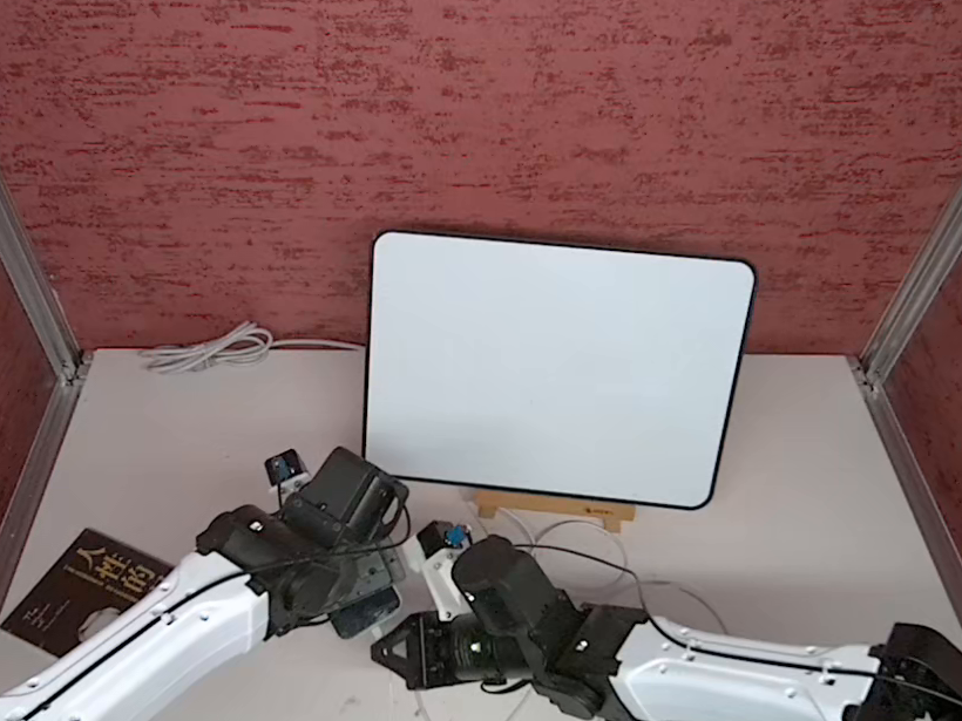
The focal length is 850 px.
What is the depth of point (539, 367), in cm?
96.6
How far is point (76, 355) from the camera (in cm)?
126.1
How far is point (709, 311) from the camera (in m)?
0.920
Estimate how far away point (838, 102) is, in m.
0.967
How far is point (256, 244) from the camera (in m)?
1.120
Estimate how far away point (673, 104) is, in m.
0.965
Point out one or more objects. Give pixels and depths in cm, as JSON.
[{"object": "coiled white cable at back", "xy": [166, 359], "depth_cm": 119.3}]
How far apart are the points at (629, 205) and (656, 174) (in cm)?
5.3
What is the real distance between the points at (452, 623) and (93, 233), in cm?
72.3
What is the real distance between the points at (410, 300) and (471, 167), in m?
0.202
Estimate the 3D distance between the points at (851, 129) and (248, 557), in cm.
86.9
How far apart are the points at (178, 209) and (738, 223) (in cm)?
71.8
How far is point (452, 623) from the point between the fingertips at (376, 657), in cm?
11.1
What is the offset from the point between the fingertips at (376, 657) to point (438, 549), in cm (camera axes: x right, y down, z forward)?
6.0, -11.1, -5.3
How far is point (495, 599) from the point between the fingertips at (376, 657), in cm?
21.0
